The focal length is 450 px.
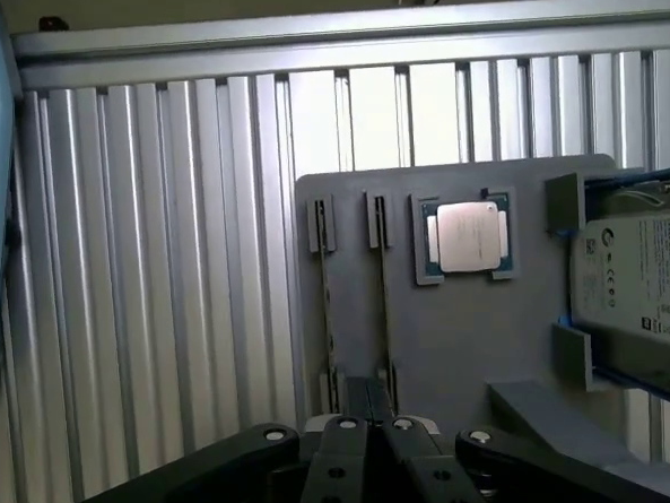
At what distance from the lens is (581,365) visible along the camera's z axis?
0.26m

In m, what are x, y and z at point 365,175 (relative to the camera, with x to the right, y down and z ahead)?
(0.020, -0.049, 0.291)

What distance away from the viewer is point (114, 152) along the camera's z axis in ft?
0.98

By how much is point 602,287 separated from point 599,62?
154 mm

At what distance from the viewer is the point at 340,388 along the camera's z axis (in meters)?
0.28

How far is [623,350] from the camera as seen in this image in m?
0.24

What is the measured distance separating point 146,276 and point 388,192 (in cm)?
17.1

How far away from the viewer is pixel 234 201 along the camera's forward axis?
0.982 ft

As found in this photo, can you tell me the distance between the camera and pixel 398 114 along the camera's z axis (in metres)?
0.30

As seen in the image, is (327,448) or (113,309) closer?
(327,448)

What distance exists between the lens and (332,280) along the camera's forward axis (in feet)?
0.95

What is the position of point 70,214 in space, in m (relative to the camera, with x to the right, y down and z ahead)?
(-0.180, -0.025, 0.298)

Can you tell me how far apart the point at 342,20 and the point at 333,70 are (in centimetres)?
3.2

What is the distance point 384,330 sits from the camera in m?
0.29

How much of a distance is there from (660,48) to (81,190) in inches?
15.67

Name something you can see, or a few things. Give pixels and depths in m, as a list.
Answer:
- hard drive (641, 274): 0.219 m
- ribbed worktop (172, 269): 0.300 m
- processor chip (467, 237): 0.275 m

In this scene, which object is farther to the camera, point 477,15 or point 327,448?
point 477,15
